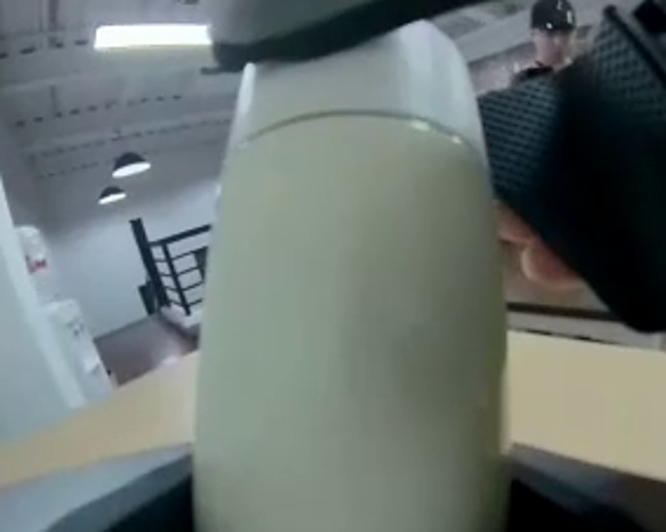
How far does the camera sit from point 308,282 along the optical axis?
0.227 feet

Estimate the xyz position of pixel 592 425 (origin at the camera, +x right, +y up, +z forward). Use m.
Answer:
(0.290, -0.179, 0.323)

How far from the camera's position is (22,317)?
93.9 cm

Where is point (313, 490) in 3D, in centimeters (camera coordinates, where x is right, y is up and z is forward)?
(-0.4, -4.6, 6.5)

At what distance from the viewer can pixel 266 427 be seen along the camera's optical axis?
0.223 ft

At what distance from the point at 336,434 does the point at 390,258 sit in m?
0.036

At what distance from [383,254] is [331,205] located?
0.047ft

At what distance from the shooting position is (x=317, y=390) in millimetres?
66

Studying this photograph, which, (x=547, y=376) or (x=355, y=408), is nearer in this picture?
(x=355, y=408)

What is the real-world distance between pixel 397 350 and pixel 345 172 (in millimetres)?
37

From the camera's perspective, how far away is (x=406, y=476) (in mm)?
64

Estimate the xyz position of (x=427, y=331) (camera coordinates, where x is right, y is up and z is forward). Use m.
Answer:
(0.019, -0.013, 0.068)

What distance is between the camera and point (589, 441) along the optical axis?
304 mm

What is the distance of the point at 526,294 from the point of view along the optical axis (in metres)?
0.667

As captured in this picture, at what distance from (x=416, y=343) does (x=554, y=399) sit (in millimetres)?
435

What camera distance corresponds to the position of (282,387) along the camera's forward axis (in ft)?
0.222

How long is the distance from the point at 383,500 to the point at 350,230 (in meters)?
0.055

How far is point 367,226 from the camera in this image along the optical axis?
70 mm
